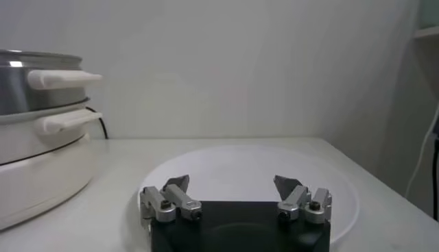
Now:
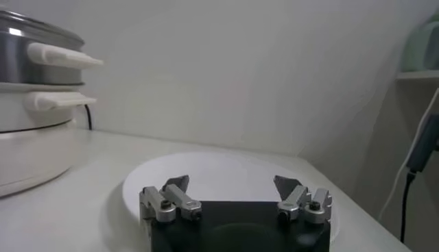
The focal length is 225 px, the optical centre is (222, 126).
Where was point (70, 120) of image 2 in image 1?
[82, 136]
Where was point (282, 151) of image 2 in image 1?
[297, 134]
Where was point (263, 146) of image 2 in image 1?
[276, 131]
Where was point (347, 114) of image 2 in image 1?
[361, 86]
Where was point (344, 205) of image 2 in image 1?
[364, 184]
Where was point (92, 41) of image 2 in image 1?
[93, 53]
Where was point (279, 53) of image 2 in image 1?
[280, 34]
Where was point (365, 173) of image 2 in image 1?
[387, 145]
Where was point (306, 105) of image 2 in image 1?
[316, 83]
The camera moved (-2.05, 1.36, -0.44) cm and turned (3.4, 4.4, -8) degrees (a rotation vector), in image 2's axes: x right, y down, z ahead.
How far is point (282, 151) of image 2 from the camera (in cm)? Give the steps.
Match in image 1: (297, 134)
Lens distortion: small
With the camera's turn undone = (297, 134) rotated by (-3.4, -4.4, 8) degrees = (276, 156)
Parallax in x = 276 - 282 = -6 px, too small to triangulate
Depth: about 68.7 cm
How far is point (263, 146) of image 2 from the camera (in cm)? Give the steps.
Match in image 1: (276, 131)
Lens distortion: small
With the camera's turn undone = (276, 131) rotated by (-3.4, -4.4, 8) degrees = (256, 150)
Parallax in x = 256 - 263 = -7 px, too small to triangulate
Depth: about 68.2 cm
